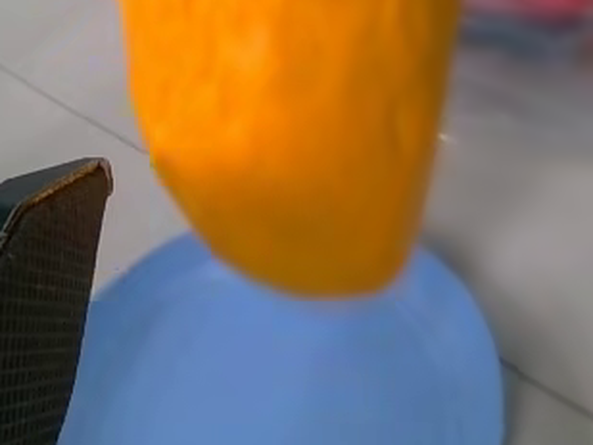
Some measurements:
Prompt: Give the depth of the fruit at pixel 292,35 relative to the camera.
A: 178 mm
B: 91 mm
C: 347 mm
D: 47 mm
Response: B

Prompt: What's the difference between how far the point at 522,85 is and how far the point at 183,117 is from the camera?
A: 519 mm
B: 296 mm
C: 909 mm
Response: B

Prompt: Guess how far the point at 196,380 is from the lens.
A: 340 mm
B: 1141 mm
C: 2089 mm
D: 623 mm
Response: A

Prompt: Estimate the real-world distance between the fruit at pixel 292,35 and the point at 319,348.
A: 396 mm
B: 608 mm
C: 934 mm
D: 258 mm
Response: D

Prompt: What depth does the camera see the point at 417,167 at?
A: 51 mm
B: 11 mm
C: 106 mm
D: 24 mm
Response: C

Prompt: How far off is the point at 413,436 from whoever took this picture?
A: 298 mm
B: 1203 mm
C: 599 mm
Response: A

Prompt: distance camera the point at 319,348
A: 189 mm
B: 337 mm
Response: B

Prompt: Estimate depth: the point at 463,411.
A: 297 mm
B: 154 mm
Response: A

